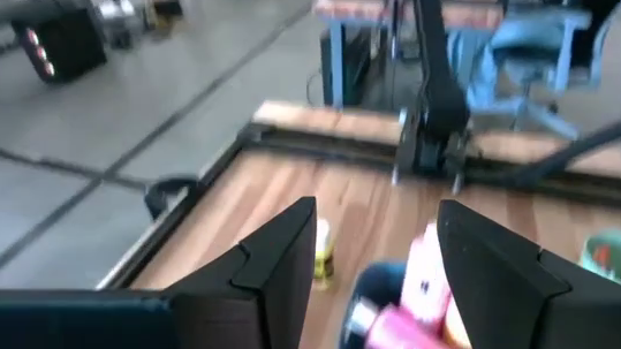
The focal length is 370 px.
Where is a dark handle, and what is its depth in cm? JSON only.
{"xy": [167, 188], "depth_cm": 61.2}
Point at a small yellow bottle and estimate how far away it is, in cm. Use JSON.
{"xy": [324, 245], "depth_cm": 45.3}
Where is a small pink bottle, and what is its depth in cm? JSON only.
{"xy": [398, 342], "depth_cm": 36.4}
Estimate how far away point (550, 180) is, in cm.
63.7
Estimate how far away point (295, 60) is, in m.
3.15
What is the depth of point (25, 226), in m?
1.69
